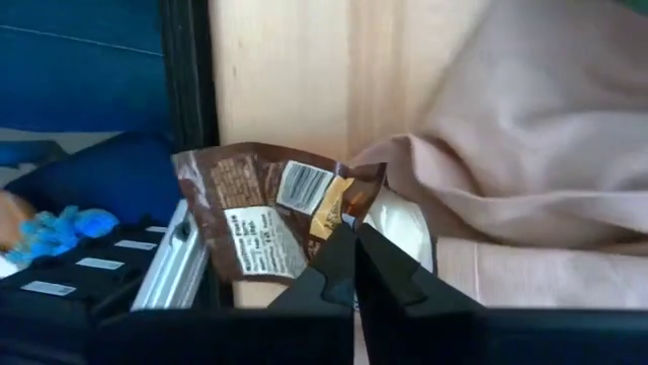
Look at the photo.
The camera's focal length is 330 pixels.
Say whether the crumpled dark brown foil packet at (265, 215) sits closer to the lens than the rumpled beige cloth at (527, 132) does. no
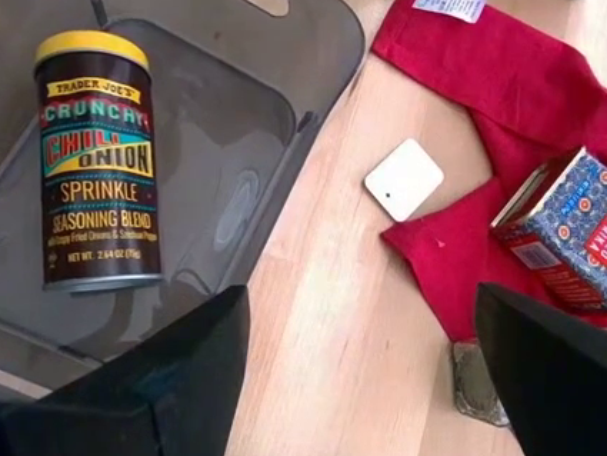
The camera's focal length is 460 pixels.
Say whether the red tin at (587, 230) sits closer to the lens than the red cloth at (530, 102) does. yes
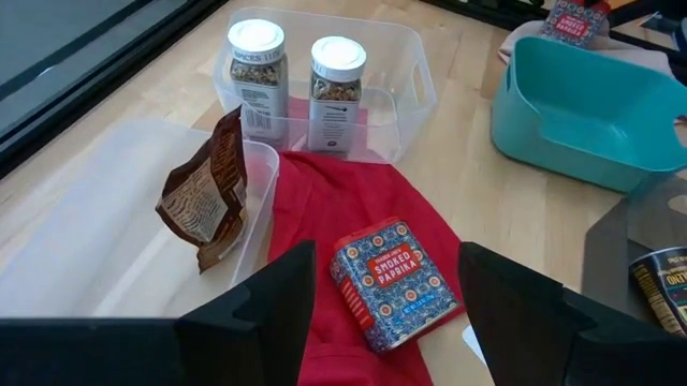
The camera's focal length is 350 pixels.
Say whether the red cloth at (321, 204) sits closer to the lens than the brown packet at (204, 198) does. no
